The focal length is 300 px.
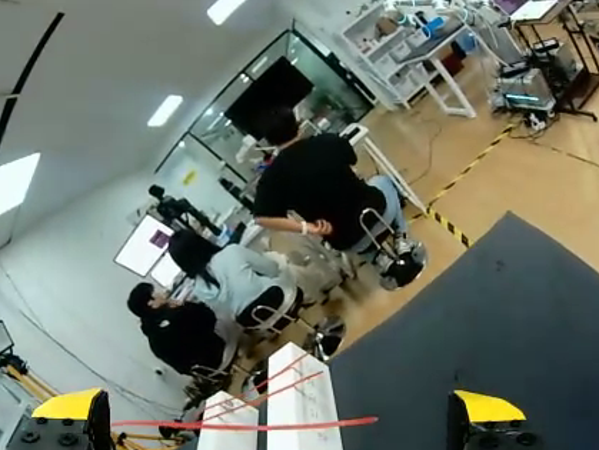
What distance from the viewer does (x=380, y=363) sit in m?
0.470

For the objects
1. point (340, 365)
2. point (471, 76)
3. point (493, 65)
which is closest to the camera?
point (340, 365)

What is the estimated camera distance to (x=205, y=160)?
551.1 centimetres

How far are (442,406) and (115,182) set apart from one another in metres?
5.564

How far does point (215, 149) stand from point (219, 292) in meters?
4.585

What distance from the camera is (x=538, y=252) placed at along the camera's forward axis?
1.219ft

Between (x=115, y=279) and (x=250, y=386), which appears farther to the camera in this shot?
(x=115, y=279)

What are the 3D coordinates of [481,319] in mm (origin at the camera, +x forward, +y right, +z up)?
(384, 281, -133)

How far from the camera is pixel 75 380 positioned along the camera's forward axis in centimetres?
179.5

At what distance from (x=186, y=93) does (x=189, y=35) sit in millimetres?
1790

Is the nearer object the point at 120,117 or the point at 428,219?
the point at 428,219

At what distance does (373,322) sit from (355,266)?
0.635 metres

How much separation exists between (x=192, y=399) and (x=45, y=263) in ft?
7.137

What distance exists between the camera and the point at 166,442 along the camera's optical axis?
1.895m

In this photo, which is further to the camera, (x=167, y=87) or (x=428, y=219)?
(x=167, y=87)

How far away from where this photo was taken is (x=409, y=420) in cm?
34.4

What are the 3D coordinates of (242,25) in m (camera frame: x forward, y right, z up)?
(3.754, -0.779, 3.048)

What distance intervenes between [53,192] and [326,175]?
319.5 centimetres

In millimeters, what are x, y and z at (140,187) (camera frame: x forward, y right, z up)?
(5141, -2976, 785)

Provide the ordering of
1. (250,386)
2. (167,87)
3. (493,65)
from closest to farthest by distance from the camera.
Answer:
(250,386)
(493,65)
(167,87)

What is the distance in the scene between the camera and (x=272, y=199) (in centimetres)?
144.1

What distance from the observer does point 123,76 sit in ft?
7.798

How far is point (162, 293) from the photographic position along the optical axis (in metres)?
1.768
